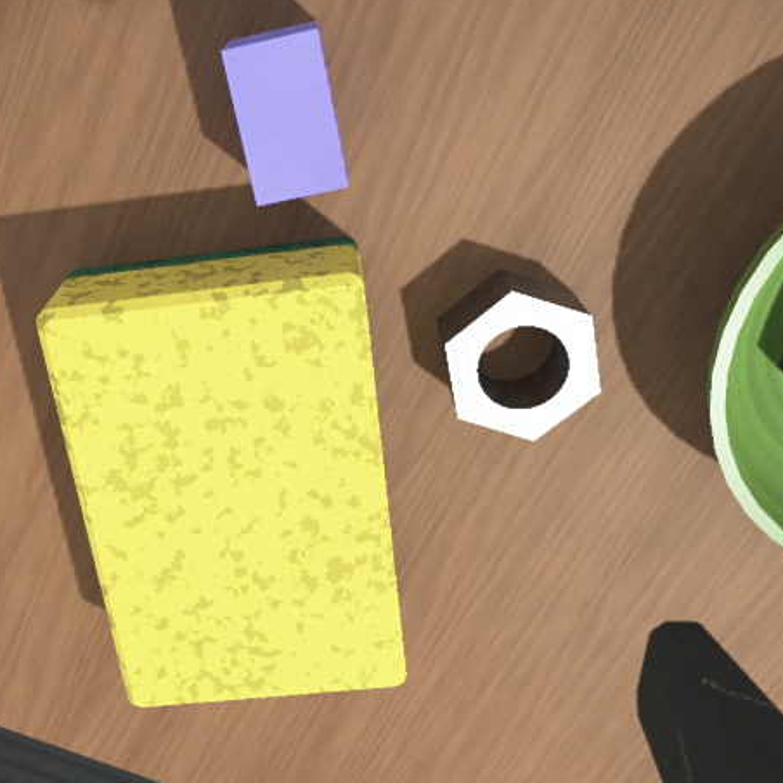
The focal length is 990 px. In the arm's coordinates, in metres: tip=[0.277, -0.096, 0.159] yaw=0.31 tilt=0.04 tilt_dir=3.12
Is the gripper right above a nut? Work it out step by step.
Nut: pixel (529, 392)
Where the gripper would land: (236, 304)
Offset right in the picture ≈ 0.067 m
Offset up in the picture ≈ -0.027 m
Picture right, in the arm's axes = (cos(yaw), sin(yaw)) = (cos(0.31), sin(0.31)) = (0.952, 0.305)
Picture up, in the arm's axes = (-sin(yaw), cos(yaw)) = (-0.305, 0.952)
Move = offset right × picture right + offset up × picture up = 0.067 × (0.952, 0.305) + (-0.027) × (-0.305, 0.952) = (0.072, -0.005) m
New position = tip + move = (0.277, -0.096) + (0.072, -0.005) = (0.349, -0.101) m
Distance to move = √(0.072² + (-0.005)²) = 0.072 m
Lined up (within 0.02 m)? 0.072 ≥ 0.02, so no
